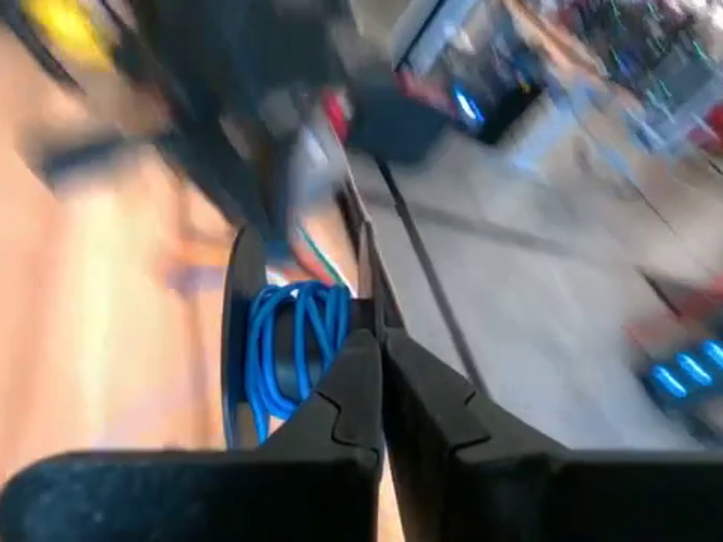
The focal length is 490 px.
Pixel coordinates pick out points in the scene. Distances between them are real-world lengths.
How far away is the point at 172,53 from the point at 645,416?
265.3 cm

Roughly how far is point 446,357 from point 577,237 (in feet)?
6.33

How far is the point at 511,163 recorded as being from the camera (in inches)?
136.36

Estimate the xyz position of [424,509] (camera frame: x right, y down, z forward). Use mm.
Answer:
(9, 34, 69)

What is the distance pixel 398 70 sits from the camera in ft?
8.23

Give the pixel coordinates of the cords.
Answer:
(295, 350)

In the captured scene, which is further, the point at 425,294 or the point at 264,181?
the point at 425,294

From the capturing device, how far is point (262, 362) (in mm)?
121

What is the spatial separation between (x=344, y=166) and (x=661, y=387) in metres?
2.43

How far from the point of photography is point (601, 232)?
140.59 inches

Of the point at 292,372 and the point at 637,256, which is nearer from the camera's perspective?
the point at 292,372

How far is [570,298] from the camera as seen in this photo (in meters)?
2.69

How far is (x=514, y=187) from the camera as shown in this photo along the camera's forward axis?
3.29 m

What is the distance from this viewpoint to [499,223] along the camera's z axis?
2.81 m

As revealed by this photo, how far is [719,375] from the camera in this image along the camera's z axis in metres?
2.23

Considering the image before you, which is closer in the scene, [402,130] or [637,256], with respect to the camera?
[402,130]

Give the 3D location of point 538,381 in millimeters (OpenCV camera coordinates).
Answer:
(725, 456, 2050)

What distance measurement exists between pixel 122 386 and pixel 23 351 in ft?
0.22
